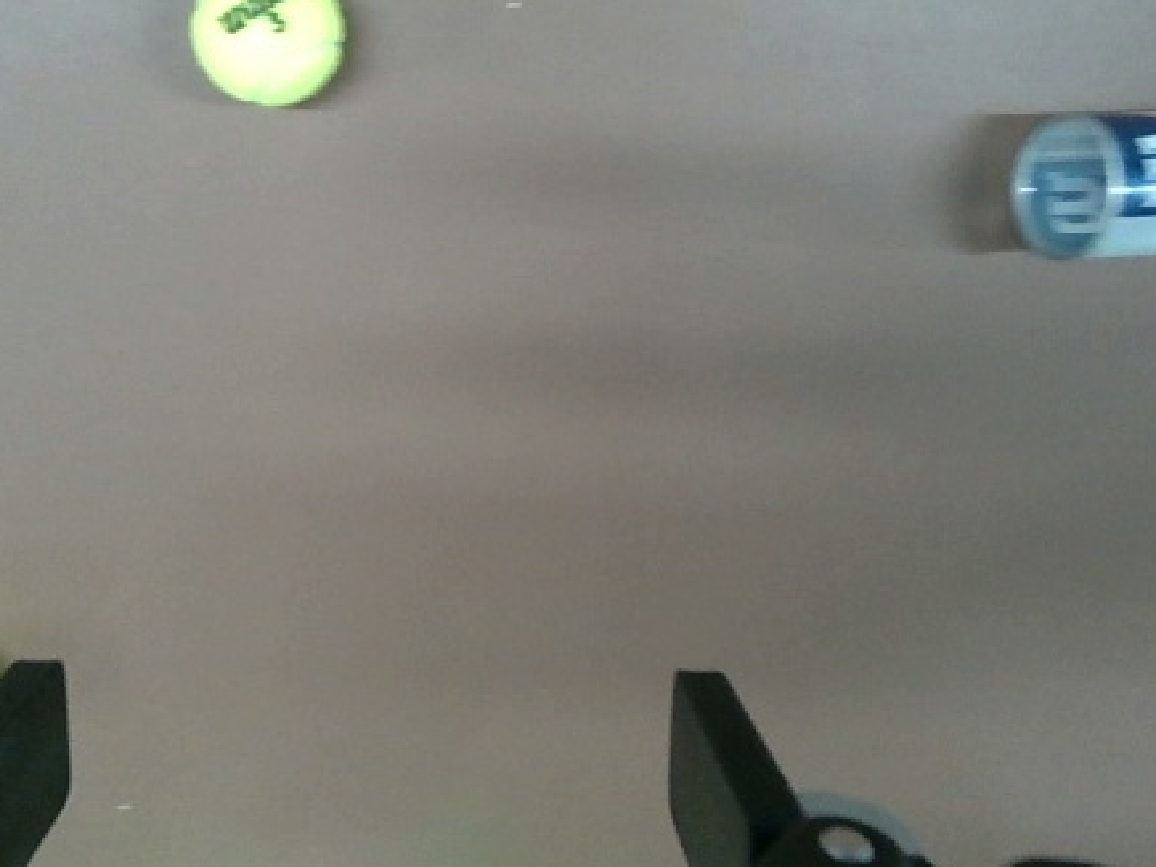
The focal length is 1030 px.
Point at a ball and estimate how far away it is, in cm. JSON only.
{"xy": [263, 17], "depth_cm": 45.5}
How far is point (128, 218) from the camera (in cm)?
53.5
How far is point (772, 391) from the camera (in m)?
0.590
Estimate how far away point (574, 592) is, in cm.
61.5
